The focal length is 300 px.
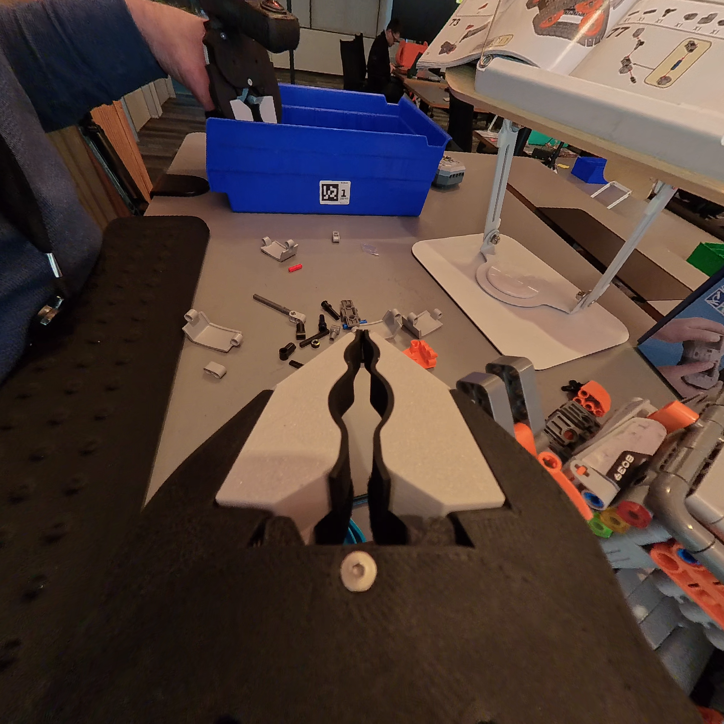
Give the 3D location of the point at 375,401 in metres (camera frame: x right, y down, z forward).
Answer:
(0.005, 0.015, 0.112)

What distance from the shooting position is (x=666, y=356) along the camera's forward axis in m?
0.285

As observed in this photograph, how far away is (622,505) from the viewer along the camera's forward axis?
0.100 metres

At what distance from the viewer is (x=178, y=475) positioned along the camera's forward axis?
2.70 inches

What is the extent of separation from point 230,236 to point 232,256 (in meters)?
0.043

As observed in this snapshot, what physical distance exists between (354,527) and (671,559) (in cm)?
13.3

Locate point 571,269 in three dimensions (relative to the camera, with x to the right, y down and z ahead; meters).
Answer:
(0.278, -0.122, 0.403)

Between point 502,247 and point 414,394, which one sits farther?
point 502,247

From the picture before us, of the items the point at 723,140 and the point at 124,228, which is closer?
the point at 723,140

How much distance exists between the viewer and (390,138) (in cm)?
35.8

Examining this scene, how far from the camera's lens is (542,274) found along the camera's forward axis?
379 mm

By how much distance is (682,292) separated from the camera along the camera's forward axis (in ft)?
1.315

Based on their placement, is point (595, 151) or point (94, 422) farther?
point (595, 151)

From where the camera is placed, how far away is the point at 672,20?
0.193 m

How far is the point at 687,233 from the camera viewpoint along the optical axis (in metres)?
1.698

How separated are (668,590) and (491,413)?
0.264 feet

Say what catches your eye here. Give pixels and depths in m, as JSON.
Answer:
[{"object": "grey table", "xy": [213, 407], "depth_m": 0.220}]

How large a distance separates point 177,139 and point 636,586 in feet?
15.600
